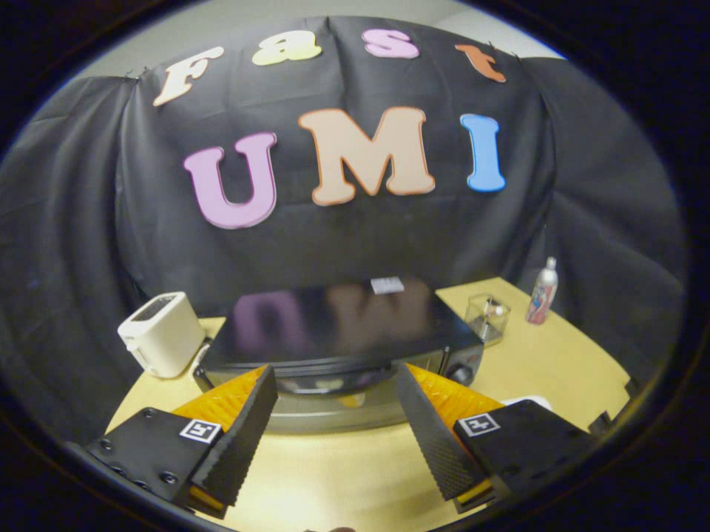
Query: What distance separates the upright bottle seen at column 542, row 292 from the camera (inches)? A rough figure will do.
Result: 17 in
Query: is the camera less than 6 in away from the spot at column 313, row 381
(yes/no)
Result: No
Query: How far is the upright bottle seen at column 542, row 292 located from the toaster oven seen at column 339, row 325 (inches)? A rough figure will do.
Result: 19 in
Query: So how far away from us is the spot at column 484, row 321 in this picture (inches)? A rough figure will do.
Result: 18 in
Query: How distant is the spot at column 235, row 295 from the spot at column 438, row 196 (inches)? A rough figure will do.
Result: 28 in
